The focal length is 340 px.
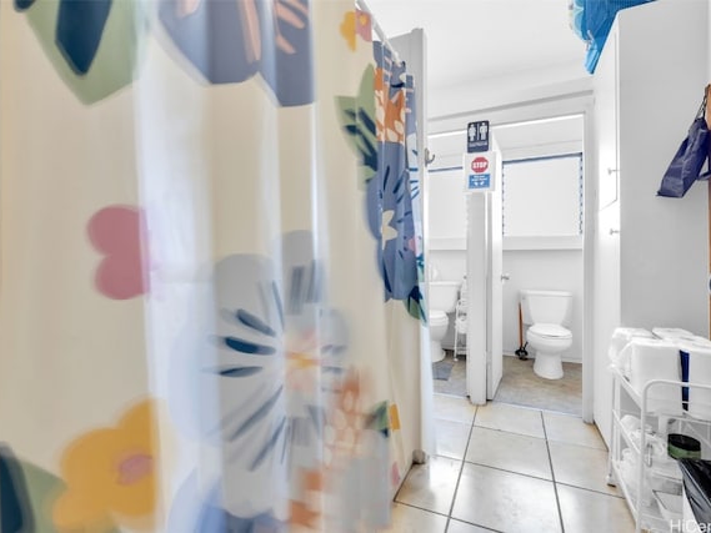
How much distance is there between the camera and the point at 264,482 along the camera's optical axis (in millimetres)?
670

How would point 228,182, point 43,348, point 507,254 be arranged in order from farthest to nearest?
point 507,254 → point 228,182 → point 43,348

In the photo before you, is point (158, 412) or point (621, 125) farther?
point (621, 125)

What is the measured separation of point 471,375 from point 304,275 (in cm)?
181

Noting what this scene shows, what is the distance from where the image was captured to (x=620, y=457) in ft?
4.54

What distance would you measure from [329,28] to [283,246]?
57 centimetres

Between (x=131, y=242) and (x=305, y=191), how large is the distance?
358 mm

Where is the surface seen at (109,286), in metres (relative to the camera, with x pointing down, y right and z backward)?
(0.03, -0.32, -0.47)

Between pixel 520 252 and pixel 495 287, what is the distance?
1.08 metres

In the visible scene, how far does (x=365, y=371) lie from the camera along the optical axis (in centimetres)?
100

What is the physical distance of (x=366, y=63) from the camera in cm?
100

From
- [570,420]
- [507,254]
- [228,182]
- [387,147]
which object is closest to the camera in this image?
[228,182]

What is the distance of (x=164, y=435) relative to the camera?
54cm

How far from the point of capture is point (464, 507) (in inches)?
51.5

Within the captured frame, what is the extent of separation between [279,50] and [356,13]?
1.43 feet

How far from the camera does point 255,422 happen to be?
2.14 feet

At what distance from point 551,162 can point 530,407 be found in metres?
2.29

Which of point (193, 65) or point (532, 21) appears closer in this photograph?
point (193, 65)

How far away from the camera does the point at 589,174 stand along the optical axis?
1.90m

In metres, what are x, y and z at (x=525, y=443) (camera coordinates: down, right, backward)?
(0.91, 0.87, -1.72)

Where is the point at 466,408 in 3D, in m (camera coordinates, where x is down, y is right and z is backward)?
(0.90, 0.71, -2.14)

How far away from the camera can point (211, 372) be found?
0.61 m

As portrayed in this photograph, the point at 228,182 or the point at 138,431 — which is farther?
the point at 228,182
